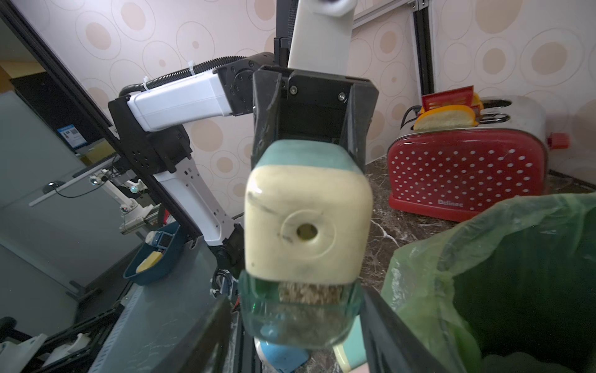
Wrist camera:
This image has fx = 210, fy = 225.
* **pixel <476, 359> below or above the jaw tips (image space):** below
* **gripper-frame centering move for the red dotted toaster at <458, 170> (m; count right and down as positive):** 0.300, 0.063
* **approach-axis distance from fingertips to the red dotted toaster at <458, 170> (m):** 0.303
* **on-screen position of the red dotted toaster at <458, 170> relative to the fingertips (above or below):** above
